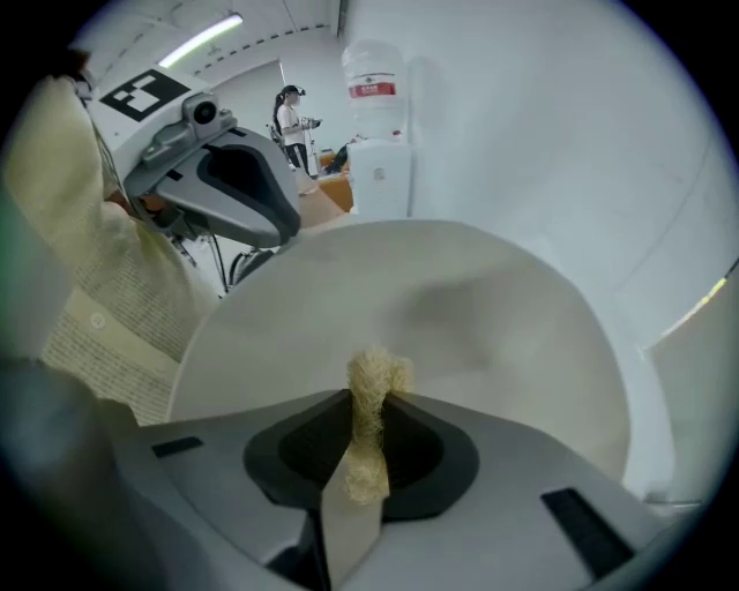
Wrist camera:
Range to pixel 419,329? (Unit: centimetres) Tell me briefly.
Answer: From the viewpoint of this photo, pixel 419,329 is 17.1 cm away.
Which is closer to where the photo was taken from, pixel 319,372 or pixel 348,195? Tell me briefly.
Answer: Between pixel 319,372 and pixel 348,195, the one that comes first in depth is pixel 319,372.
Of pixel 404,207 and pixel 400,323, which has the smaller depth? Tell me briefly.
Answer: Between pixel 400,323 and pixel 404,207, the nearer to the camera turns out to be pixel 400,323.
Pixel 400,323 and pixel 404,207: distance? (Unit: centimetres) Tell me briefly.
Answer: Between pixel 400,323 and pixel 404,207, the distance is 92.1 cm.
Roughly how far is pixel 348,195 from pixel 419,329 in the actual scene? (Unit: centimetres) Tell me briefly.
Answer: In the real scene, pixel 348,195 and pixel 419,329 are separated by 138.9 cm, point to point.
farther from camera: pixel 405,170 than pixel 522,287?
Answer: Yep.
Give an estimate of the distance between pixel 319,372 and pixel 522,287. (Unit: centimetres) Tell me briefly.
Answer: From pixel 319,372 to pixel 522,287 it is 20.3 cm.
